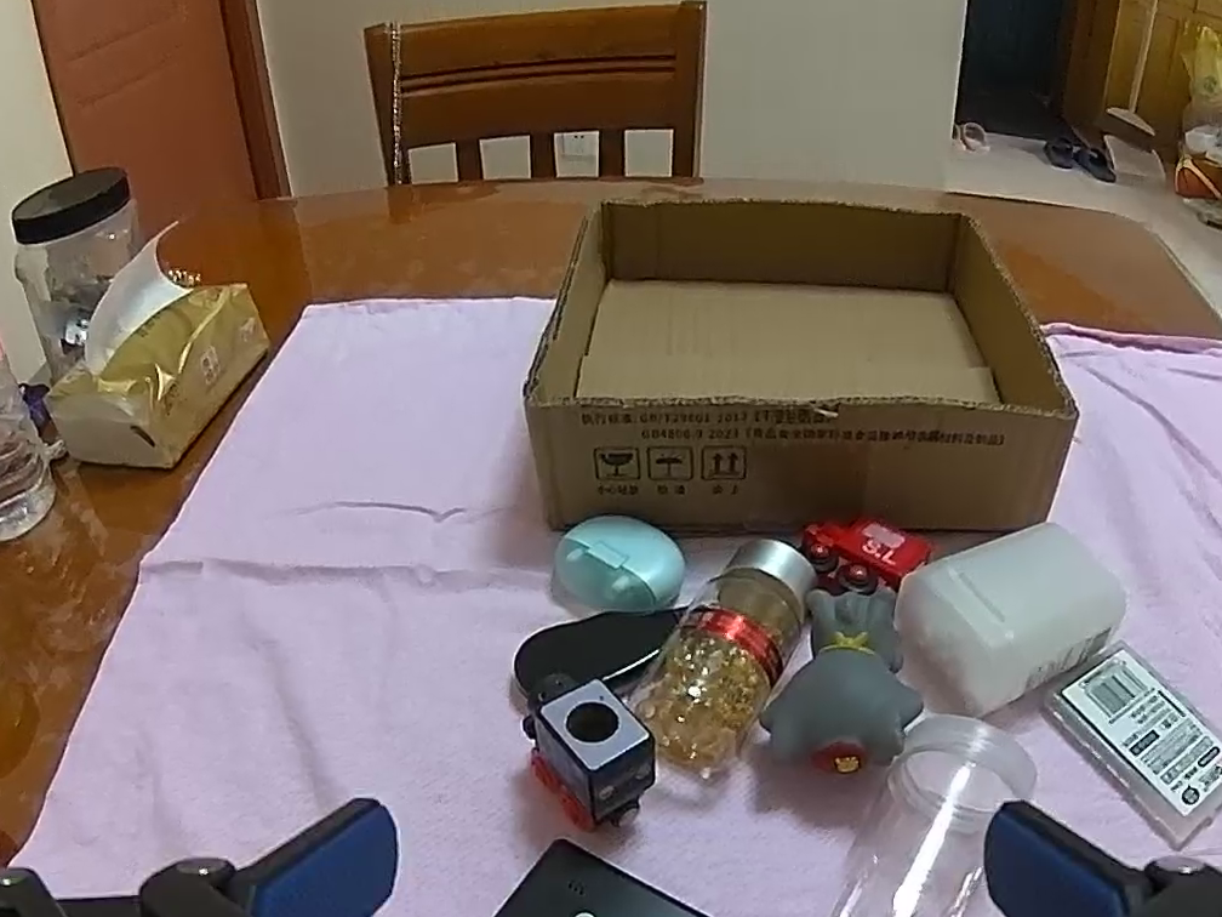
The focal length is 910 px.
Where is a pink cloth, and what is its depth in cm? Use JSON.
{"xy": [315, 533], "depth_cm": 43.7}
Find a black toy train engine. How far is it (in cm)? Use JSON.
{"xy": [588, 750], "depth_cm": 29.4}
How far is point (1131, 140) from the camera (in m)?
3.221
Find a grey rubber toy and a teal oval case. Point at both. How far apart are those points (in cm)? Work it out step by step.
Grey rubber toy: at (844, 694), depth ≈ 32.3 cm
Teal oval case: at (617, 565), depth ≈ 39.1 cm
Difference in the image plane ≈ 10.0 cm
Depth difference = 39.1 - 32.3 = 6.8 cm
Total distance = sqrt(difference in the image plane^2 + depth difference^2) = sqrt(10.0^2 + 6.8^2) = 12.1 cm
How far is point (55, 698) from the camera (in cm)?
36.0
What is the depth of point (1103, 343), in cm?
57.2
